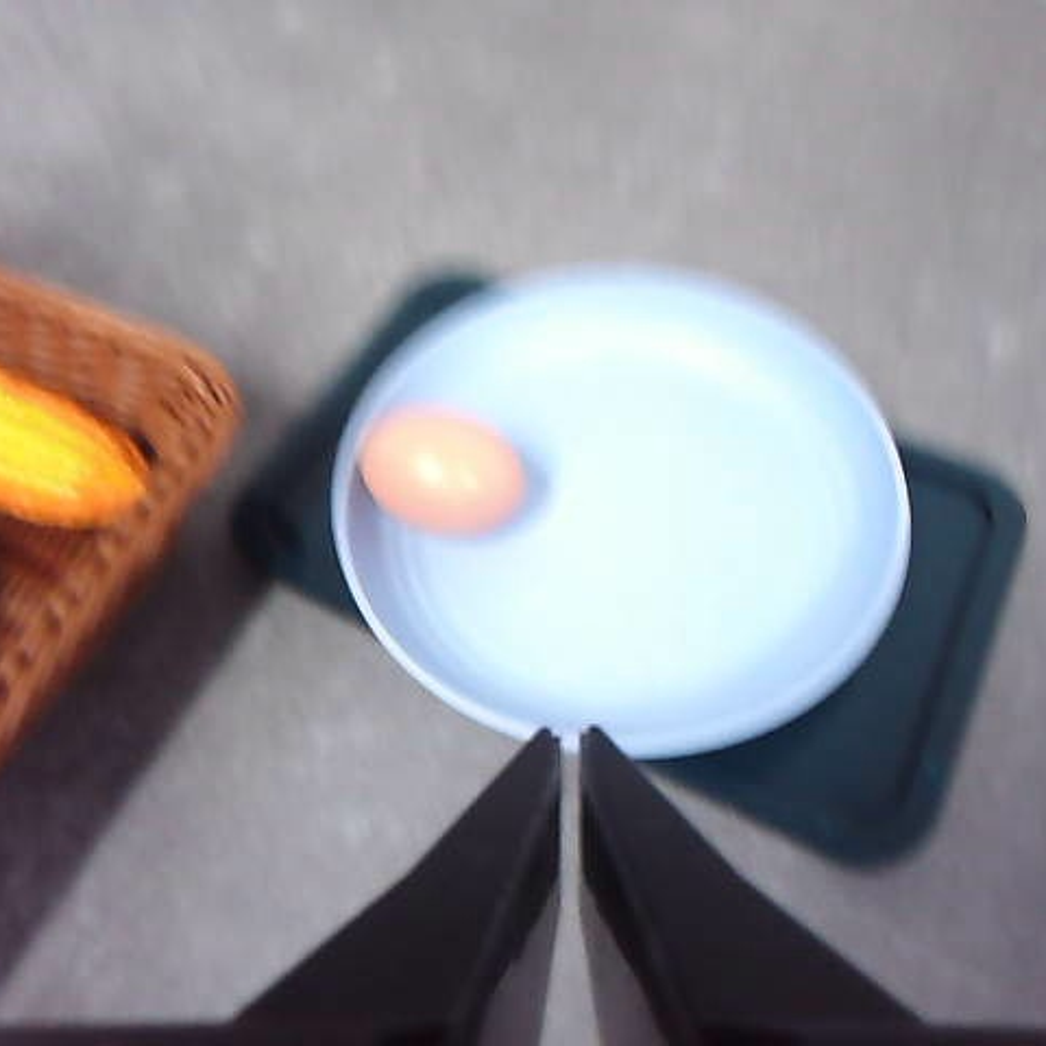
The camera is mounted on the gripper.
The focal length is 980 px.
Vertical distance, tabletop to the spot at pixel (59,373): 0.04 m.
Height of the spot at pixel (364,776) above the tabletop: 0.00 m.
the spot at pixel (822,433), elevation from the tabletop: 0.02 m.
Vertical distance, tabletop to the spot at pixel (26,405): 0.05 m.
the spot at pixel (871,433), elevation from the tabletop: 0.03 m.
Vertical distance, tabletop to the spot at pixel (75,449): 0.05 m.
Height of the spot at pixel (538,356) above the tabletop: 0.02 m.
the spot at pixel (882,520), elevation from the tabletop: 0.03 m.
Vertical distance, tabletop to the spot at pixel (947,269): 0.00 m.
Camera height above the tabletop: 0.32 m.
